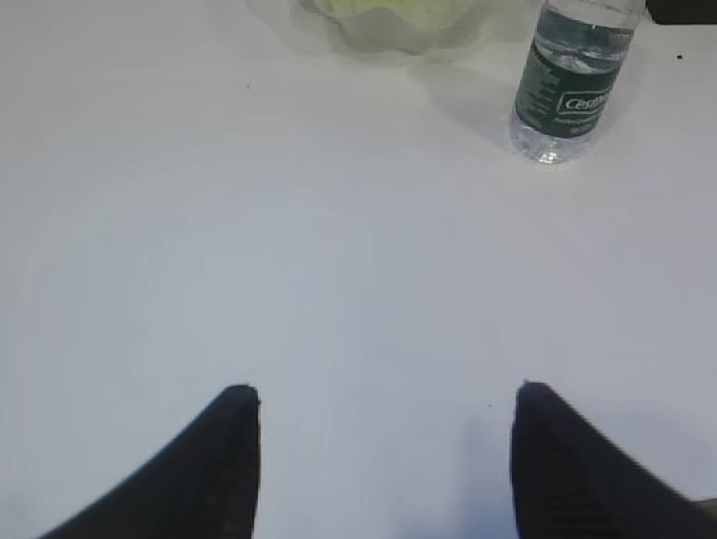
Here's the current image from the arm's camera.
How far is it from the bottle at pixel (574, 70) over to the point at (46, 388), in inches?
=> about 14.0 inches
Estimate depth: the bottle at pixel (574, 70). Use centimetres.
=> about 39.6 centimetres
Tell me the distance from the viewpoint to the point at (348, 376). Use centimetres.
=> about 36.5 centimetres
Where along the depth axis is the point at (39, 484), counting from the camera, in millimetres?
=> about 329 millimetres
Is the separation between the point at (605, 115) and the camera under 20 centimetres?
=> no
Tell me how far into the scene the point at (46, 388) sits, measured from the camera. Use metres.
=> about 0.357 metres
